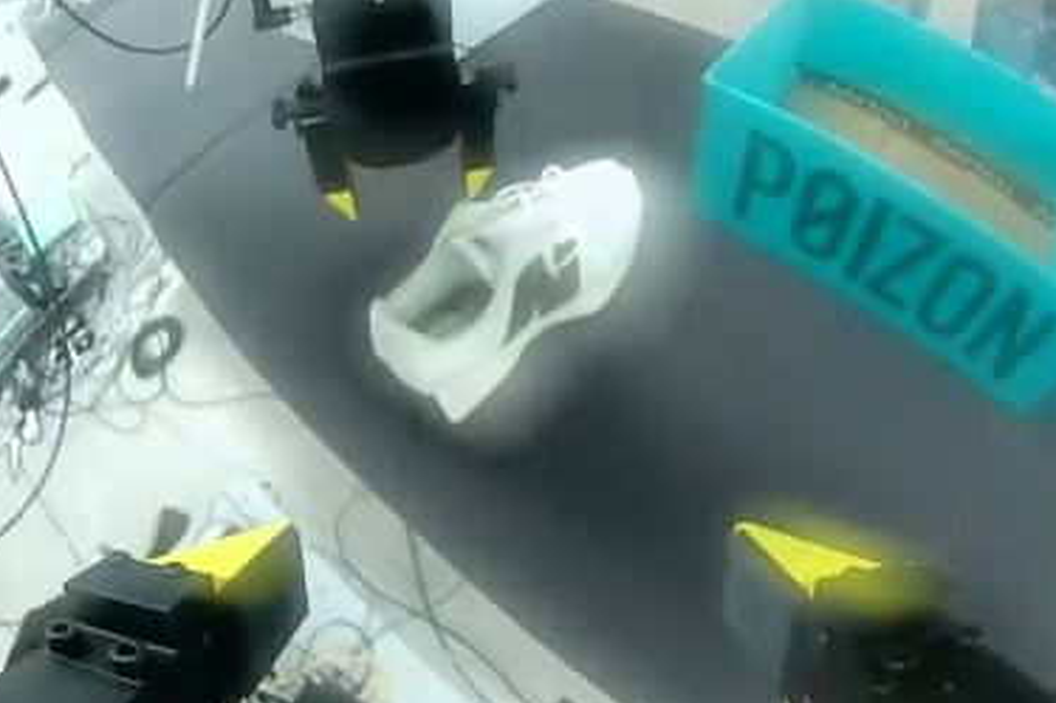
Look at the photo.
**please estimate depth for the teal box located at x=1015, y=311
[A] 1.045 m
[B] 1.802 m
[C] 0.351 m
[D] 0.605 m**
C

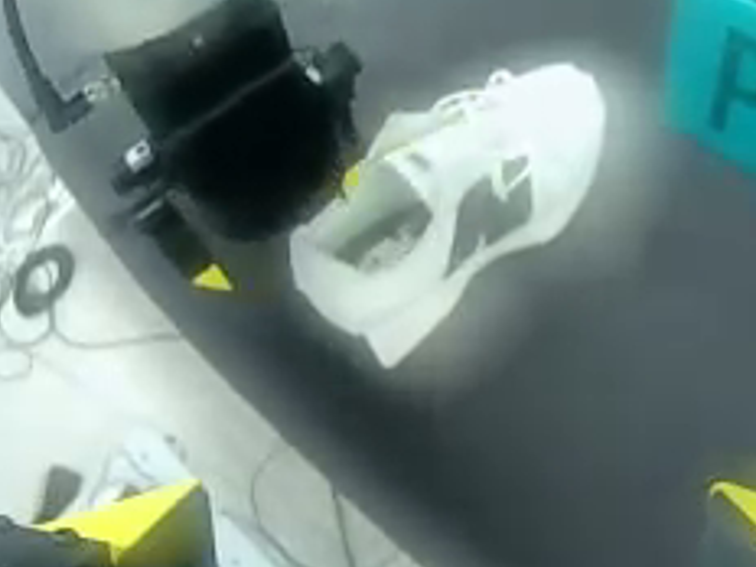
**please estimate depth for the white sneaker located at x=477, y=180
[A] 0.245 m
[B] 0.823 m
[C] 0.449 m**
C

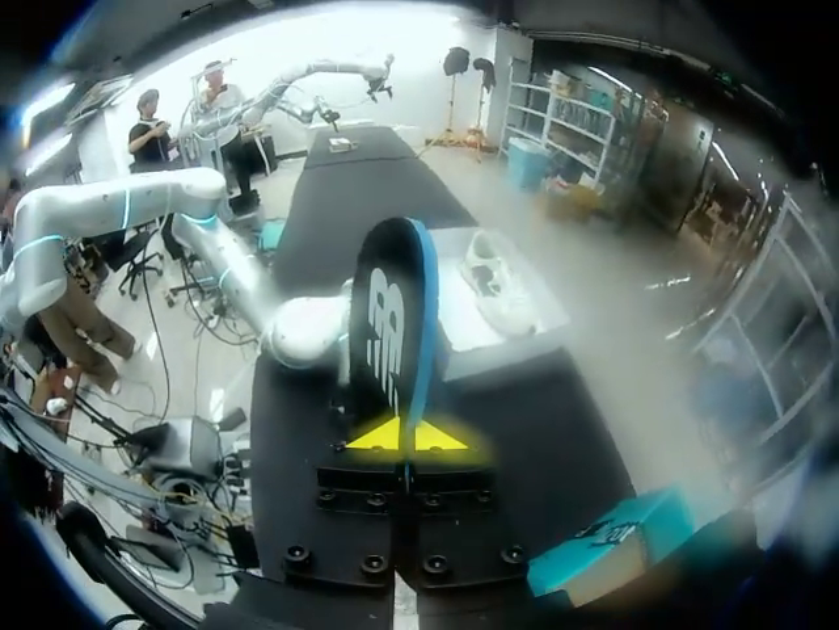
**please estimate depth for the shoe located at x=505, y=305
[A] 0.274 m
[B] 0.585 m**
B

